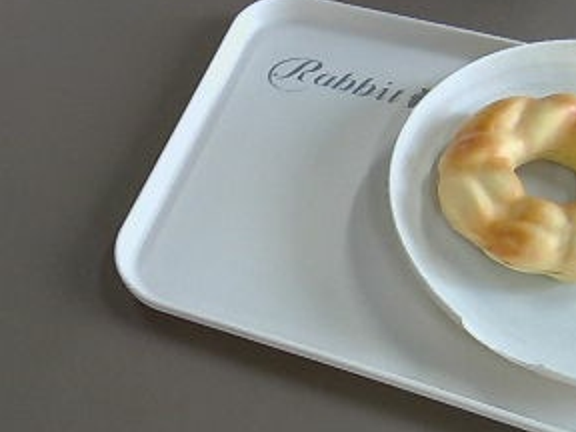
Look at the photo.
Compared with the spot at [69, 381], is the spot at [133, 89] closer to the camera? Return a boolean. False
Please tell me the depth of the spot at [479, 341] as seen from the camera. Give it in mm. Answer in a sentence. Along the camera's viewing axis, the spot at [479, 341] is 412mm out.
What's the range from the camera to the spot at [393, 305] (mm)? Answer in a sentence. The depth of the spot at [393, 305] is 442mm.
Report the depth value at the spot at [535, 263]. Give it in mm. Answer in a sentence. The spot at [535, 263] appears at a camera distance of 433mm.
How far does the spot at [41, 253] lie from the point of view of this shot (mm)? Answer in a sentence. The z-distance from the camera to the spot at [41, 253] is 453mm.
